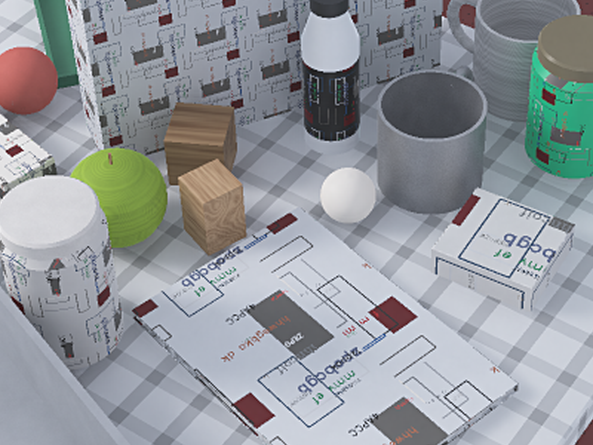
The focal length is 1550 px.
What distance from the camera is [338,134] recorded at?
124.3cm

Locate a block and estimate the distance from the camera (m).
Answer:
(199, 138), 1.207 m

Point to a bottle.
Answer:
(331, 71)

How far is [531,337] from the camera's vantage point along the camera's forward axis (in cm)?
111.5

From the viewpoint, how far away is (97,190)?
3.754ft

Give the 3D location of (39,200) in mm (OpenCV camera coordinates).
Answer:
(-173, -15, 1046)

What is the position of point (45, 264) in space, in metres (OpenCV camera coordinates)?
(-0.166, 0.028, 1.028)

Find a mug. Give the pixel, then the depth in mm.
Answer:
(504, 55), 1235 mm

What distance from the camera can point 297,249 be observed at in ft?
3.844

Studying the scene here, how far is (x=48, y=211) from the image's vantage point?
1.039 metres

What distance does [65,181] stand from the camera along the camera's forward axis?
105.9 centimetres

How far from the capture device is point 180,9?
1179 millimetres

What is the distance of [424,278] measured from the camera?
1.159m

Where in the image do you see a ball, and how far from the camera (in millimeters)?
(22, 80), 1266 millimeters

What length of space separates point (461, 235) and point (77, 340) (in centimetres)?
29.3
